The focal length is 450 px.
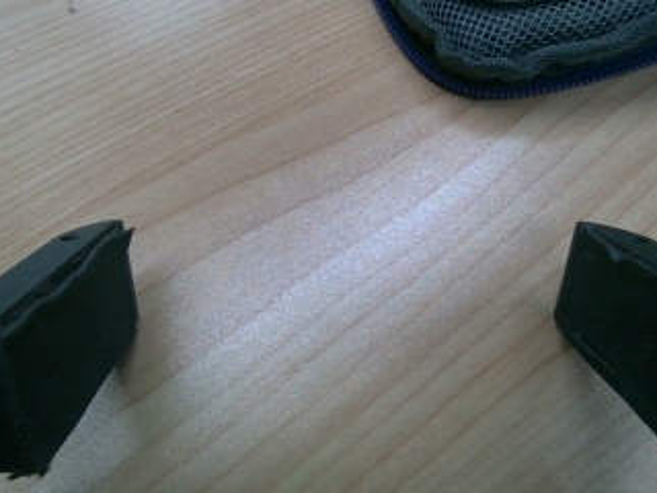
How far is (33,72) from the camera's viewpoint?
122 millimetres

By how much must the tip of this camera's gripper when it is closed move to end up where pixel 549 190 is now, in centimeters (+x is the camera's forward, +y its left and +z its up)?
(0.0, -4.8, 1.6)

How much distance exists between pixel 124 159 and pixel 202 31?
0.154ft

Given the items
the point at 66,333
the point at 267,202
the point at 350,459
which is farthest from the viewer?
the point at 267,202

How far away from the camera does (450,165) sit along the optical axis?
0.375 ft

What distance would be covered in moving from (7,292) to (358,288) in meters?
0.07

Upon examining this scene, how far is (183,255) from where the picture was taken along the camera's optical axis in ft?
0.34

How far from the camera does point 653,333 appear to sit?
6.6 centimetres

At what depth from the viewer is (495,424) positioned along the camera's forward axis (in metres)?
0.09

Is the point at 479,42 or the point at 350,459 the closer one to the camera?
the point at 350,459

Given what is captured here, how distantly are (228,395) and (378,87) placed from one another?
0.09m

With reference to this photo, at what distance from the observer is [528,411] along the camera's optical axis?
3.61 inches

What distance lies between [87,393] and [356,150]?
0.08m

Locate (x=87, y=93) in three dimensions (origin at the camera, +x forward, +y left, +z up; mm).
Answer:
(120, 66, 42)

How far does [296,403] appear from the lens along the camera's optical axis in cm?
9.1

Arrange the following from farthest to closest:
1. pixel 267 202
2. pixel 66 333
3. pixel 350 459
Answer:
pixel 267 202 → pixel 350 459 → pixel 66 333

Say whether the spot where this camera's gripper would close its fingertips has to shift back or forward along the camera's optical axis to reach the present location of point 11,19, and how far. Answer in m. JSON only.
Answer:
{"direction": "forward", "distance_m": 0.018}

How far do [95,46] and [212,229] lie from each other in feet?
0.23

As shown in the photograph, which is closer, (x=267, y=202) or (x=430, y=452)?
(x=430, y=452)

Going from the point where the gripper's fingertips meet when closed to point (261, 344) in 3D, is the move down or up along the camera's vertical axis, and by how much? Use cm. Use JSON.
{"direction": "down", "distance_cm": 1.9}

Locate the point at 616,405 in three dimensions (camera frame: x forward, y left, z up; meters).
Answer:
(0.093, -0.060, -0.033)

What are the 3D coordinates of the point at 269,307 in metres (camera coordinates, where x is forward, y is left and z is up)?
(0.099, 0.013, -0.013)

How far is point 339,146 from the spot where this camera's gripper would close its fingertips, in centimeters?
2.8

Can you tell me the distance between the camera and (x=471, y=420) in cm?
9.1

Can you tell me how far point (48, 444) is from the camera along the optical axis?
0.06 meters

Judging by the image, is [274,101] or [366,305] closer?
[366,305]
